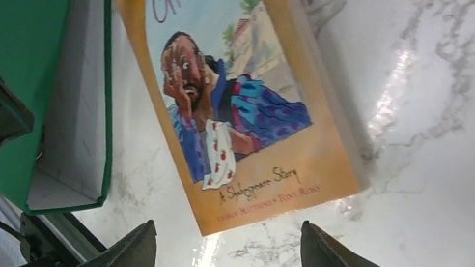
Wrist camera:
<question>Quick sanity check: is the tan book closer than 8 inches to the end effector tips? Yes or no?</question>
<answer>Yes</answer>
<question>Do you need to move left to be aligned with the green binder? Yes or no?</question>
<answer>Yes</answer>
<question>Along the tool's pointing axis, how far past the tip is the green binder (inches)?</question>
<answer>8 inches</answer>
